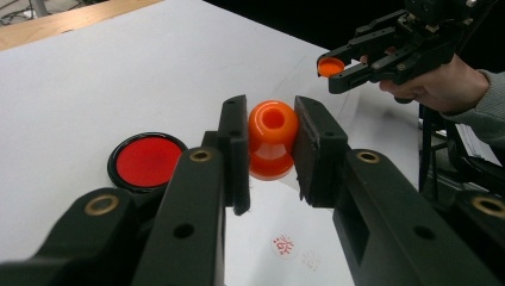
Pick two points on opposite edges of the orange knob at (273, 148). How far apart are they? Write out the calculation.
Physical size ≈ 3.2 cm
Edges: (273, 100), (273, 179)
Apparent size = 179 − 100 = 79 px
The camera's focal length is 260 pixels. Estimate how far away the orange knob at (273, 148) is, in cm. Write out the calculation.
Distance from the camera = focal length × physical size / apparent size = 260 × 3.2 / 79 = 10.5 cm
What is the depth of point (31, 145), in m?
0.23
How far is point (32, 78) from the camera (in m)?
0.28
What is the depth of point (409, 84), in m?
0.28
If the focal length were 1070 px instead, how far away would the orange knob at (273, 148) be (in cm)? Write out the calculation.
Distance from the camera = focal length × physical size / apparent size = 1070 × 3.2 / 79 = 43.3 cm
